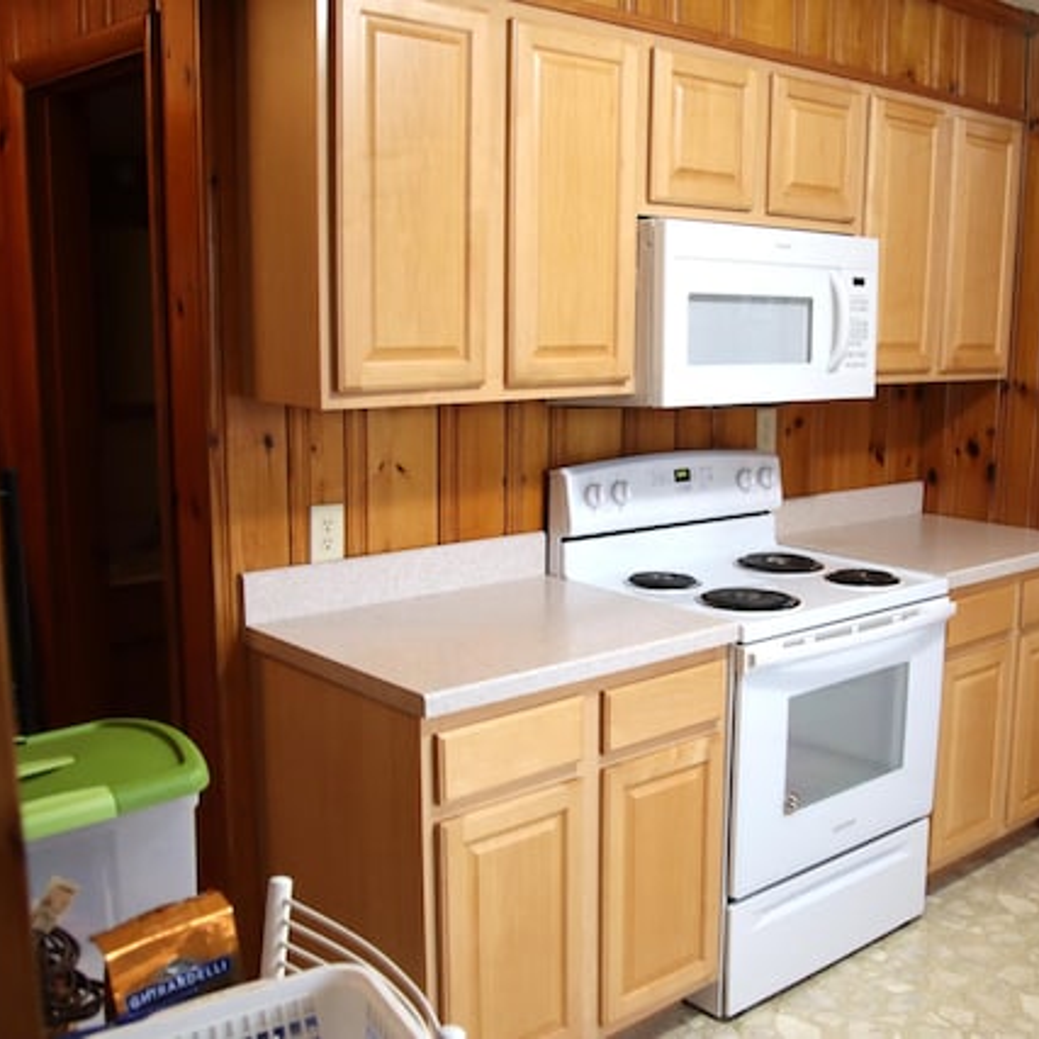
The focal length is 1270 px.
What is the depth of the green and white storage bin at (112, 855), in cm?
139.6
